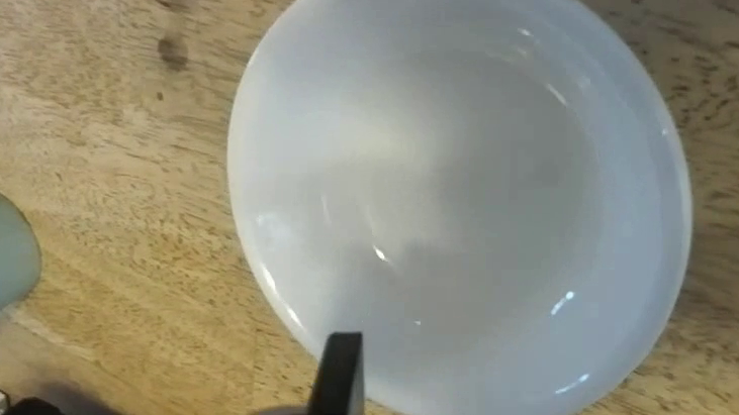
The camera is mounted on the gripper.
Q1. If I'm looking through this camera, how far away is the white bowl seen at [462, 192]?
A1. 236 mm

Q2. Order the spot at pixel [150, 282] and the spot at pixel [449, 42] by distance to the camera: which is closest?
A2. The spot at pixel [449, 42]

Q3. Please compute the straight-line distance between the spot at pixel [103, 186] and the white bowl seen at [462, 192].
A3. 167 mm

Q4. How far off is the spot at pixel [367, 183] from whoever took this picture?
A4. 248 mm

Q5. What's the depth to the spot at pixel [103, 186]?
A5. 324 mm

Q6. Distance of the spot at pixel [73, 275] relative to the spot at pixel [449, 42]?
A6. 227 mm

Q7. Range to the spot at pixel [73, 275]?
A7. 355 mm

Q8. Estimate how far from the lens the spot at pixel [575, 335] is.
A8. 224 mm

